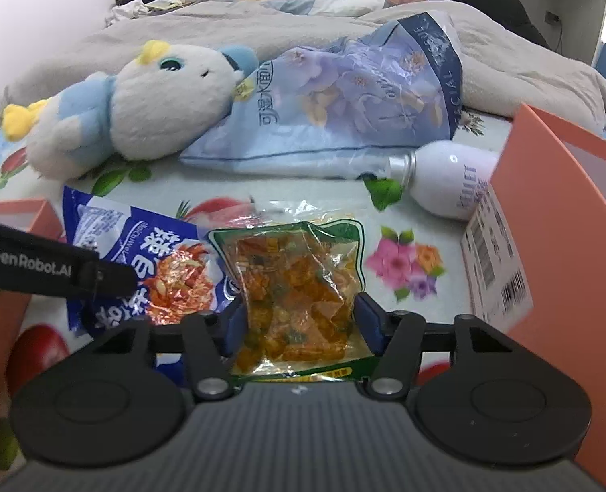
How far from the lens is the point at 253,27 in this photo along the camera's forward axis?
364mm

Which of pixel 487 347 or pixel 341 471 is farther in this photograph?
pixel 487 347

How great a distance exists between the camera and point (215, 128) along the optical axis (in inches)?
9.08

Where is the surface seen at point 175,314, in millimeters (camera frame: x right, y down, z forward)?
(-68, 38, 148)

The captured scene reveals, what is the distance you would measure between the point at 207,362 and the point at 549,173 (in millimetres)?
153

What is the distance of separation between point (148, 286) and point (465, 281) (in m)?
0.203

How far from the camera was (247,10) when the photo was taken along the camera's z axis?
19.34 inches

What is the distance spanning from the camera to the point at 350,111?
0.233m

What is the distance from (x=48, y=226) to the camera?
0.175 meters

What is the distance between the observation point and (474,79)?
12.40 inches

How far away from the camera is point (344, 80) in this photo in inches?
8.70

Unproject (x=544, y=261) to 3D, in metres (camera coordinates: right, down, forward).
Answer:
(0.108, 0.009, 0.100)

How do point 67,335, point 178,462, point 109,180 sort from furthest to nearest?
point 109,180 > point 67,335 > point 178,462

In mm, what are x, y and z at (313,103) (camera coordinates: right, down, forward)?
(9, -123, 237)

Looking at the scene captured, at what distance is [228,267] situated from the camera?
15.1 centimetres

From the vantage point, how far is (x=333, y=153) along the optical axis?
240 millimetres

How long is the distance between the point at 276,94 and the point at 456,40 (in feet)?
0.575

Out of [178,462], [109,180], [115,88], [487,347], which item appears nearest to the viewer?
[178,462]

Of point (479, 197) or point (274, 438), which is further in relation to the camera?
point (479, 197)

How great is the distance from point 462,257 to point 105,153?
0.321 m

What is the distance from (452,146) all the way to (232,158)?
0.172m

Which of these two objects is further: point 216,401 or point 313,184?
point 313,184

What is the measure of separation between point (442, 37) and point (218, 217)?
241mm
